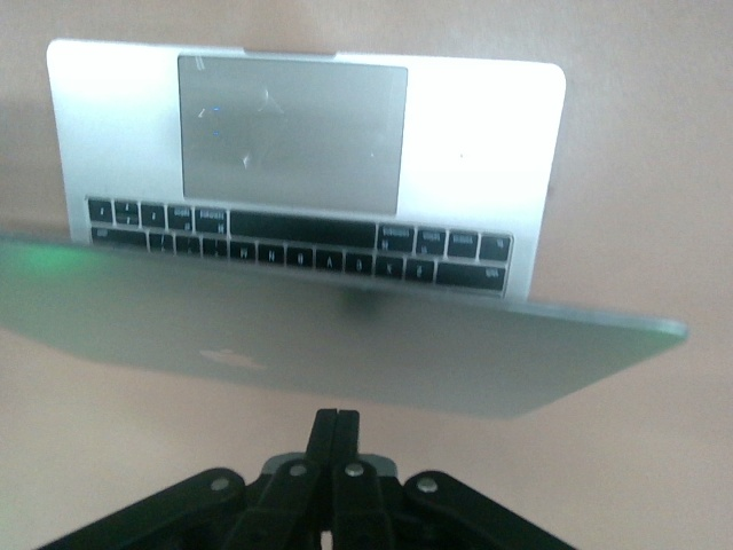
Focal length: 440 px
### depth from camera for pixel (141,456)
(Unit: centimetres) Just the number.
34.2

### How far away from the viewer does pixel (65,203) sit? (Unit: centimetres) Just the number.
29.4

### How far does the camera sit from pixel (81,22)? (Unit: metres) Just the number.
0.264

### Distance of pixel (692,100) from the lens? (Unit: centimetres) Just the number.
23.5

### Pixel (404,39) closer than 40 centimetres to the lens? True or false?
true

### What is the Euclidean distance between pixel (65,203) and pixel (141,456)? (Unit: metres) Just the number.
0.197

